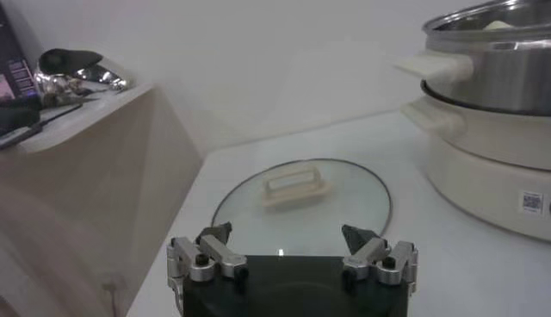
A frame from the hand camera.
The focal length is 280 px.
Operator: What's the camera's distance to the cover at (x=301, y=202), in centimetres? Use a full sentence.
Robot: Seen from the camera, the cover at (x=301, y=202) lies at a depth of 46.1 centimetres.
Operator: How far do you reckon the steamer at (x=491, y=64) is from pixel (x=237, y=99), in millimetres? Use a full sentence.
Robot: The steamer at (x=491, y=64) and pixel (x=237, y=99) sit about 529 millimetres from each other.
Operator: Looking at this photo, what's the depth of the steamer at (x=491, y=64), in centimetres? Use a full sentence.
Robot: The camera is separated from the steamer at (x=491, y=64) by 25.6 centimetres.
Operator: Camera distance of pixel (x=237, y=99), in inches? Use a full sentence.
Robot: Pixel (x=237, y=99) appears at a camera distance of 27.3 inches.
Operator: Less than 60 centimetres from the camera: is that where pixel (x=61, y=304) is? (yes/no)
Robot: no
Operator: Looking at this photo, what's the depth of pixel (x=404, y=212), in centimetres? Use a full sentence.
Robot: Pixel (x=404, y=212) has a depth from the camera of 39.1 centimetres.
